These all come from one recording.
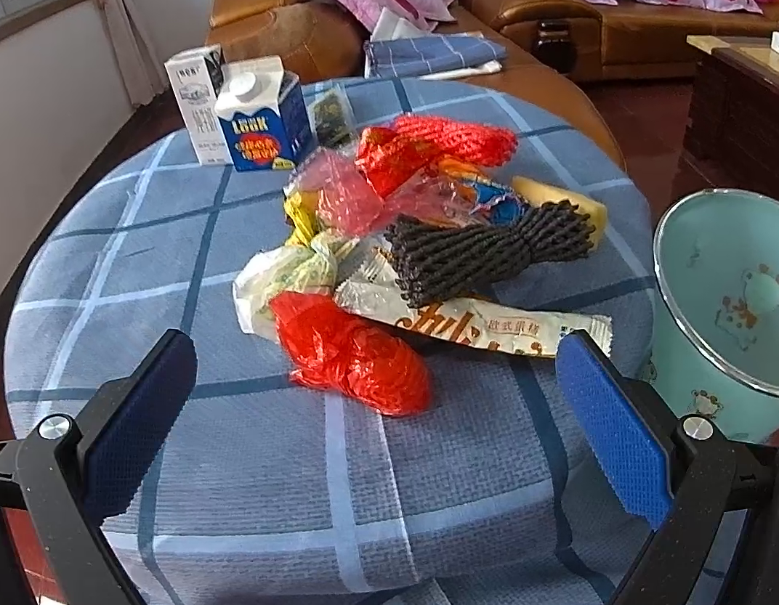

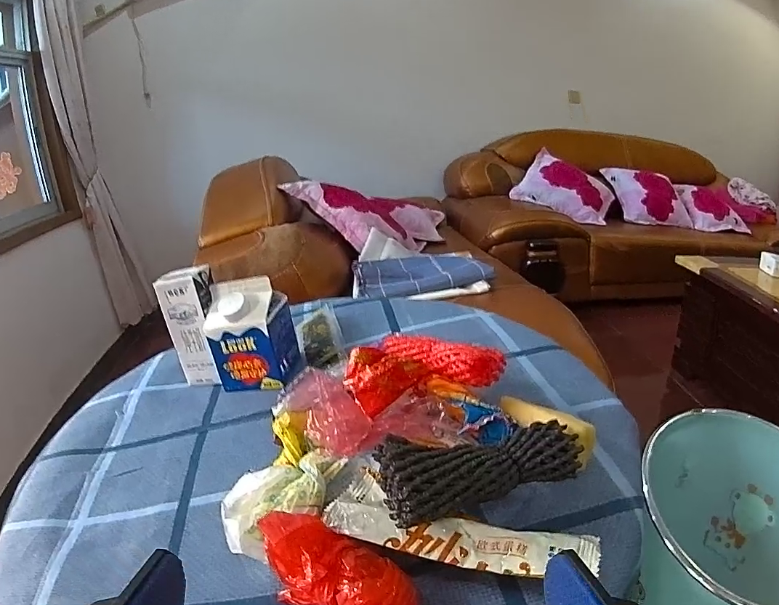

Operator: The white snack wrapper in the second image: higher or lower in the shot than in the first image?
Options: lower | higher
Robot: lower
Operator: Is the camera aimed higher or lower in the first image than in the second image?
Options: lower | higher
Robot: lower
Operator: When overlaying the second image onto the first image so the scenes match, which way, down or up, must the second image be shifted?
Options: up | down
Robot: up
